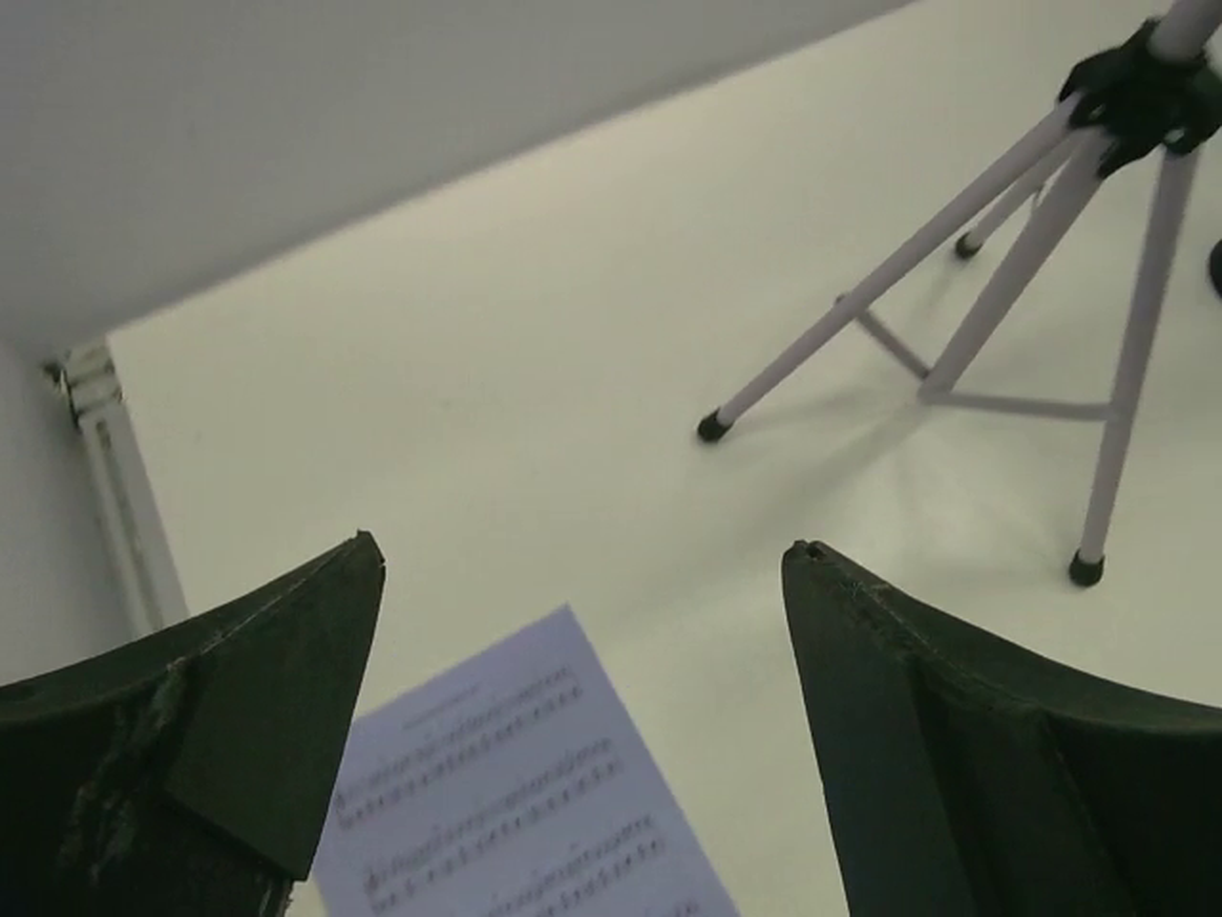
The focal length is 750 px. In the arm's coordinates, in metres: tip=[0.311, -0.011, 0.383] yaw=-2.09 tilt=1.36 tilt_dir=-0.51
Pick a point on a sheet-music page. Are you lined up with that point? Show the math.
Sheet-music page: at (503, 791)
Where the gripper would land if lowered vertically: (627, 767)
Offset right in the image ≈ -0.079 m
Offset up in the image ≈ -0.014 m
Image right, in the arm's axes = (cos(yaw), sin(yaw)) = (cos(-2.09), sin(-2.09)) = (-0.496, -0.868)
Image up, in the arm's axes = (-sin(yaw), cos(yaw)) = (0.868, -0.496)
Move = offset right × image right + offset up × image up = -0.079 × (-0.496, -0.868) + (-0.014) × (0.868, -0.496) = (0.027, 0.076) m
New position = tip + move = (0.311, -0.011) + (0.027, 0.076) = (0.338, 0.065) m
Length of the move = √(0.027² + 0.076²) = 0.081 m
Lined up (within 0.02 m)? 0.081 ≥ 0.02, so no
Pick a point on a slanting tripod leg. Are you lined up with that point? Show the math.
Slanting tripod leg: at (1177, 172)
Where the gripper would land if lowered vertically: (627, 767)
Offset right in the image ≈ 0.242 m
Offset up in the image ≈ 0.206 m
Image right, in the arm's axes = (cos(yaw), sin(yaw)) = (cos(-2.09), sin(-2.09)) = (-0.496, -0.868)
Image up, in the arm's axes = (-sin(yaw), cos(yaw)) = (0.868, -0.496)
Move = offset right × image right + offset up × image up = 0.242 × (-0.496, -0.868) + 0.206 × (0.868, -0.496) = (0.059, -0.312) m
New position = tip + move = (0.311, -0.011) + (0.059, -0.312) = (0.370, -0.323) m
Length of the move = √(0.059² + (-0.312)²) = 0.318 m
Lined up (within 0.02 m)? 0.318 ≥ 0.02, so no
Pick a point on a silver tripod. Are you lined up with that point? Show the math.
Silver tripod: at (1148, 94)
Where the gripper would land if lowered vertically: (627, 767)
Offset right in the image ≈ 0.217 m
Offset up in the image ≈ 0.219 m
Image right, in the arm's axes = (cos(yaw), sin(yaw)) = (cos(-2.09), sin(-2.09)) = (-0.496, -0.868)
Image up, in the arm's axes = (-sin(yaw), cos(yaw)) = (0.868, -0.496)
Move = offset right × image right + offset up × image up = 0.217 × (-0.496, -0.868) + 0.219 × (0.868, -0.496) = (0.082, -0.297) m
New position = tip + move = (0.311, -0.011) + (0.082, -0.297) = (0.393, -0.308) m
Length of the move = √(0.082² + (-0.297)²) = 0.308 m
Lined up (within 0.02 m)? 0.308 ≥ 0.02, so no
